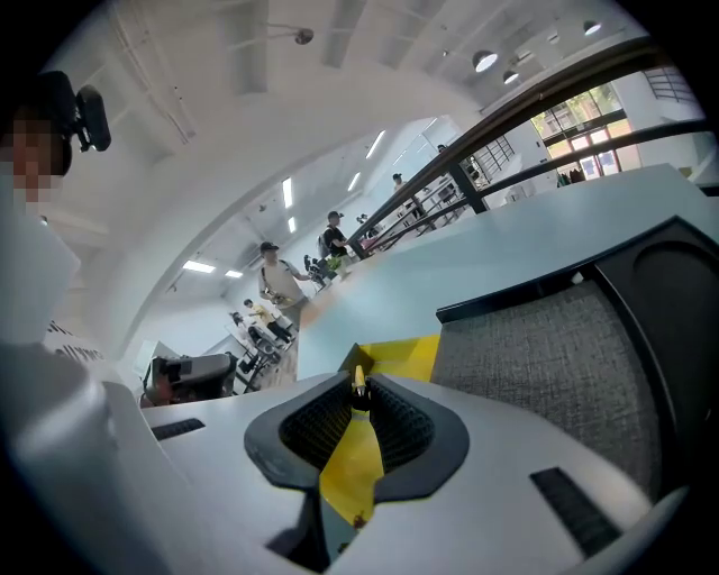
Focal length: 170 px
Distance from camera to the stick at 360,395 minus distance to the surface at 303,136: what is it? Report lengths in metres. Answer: Approximately -1.58 m.
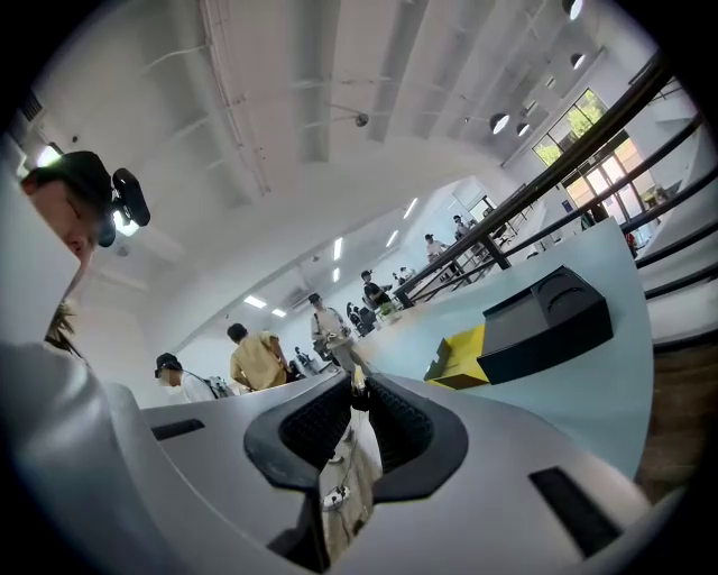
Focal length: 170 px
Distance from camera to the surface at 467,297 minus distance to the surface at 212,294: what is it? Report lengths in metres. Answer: Approximately -0.98 m.
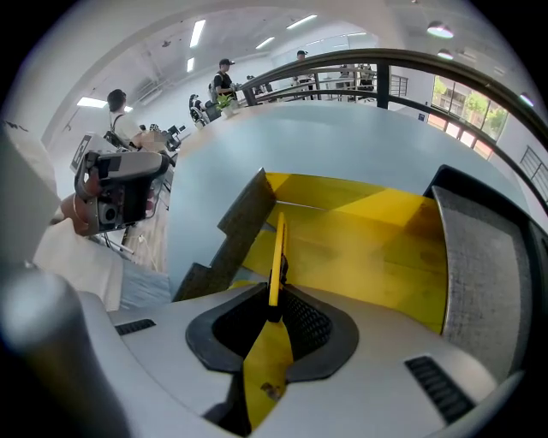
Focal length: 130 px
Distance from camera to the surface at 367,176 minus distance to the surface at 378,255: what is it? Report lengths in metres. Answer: Approximately 0.06 m.
